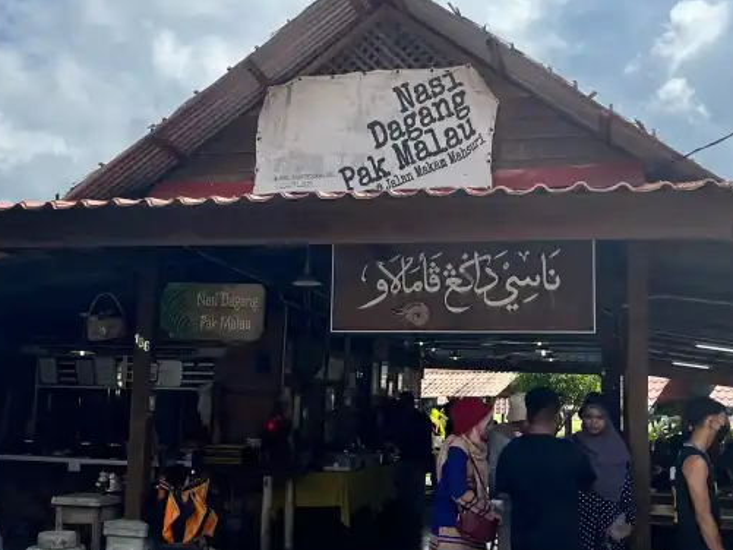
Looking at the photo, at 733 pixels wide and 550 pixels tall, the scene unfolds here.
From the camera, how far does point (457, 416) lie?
6.37 metres

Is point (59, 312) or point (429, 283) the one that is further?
point (59, 312)

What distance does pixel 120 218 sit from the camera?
22.9 ft

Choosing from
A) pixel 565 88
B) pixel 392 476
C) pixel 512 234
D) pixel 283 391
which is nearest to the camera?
pixel 512 234

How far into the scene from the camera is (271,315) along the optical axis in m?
11.8

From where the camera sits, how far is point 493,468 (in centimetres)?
642

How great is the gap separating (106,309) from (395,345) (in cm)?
776

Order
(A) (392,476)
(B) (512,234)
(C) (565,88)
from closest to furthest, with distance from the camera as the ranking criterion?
(B) (512,234) < (C) (565,88) < (A) (392,476)

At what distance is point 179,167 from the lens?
9.27 meters

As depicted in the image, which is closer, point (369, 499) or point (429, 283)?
point (429, 283)

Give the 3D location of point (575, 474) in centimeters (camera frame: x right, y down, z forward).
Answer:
(121, 115, 554)

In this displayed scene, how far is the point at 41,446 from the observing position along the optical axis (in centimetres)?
1202

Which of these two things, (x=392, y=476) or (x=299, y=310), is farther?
(x=392, y=476)

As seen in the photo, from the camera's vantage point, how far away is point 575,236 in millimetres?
6318

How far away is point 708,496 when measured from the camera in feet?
19.3

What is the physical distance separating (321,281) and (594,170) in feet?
10.6

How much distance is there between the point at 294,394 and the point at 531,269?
5951 mm

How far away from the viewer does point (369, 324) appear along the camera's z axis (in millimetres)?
7098

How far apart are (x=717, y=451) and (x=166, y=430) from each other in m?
6.70

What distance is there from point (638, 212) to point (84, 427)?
888 cm

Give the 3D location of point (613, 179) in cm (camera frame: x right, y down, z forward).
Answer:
(215, -84, 836)

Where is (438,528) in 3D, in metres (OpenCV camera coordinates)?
(0.47, 1.68, 6.33)

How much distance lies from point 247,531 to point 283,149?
520 cm
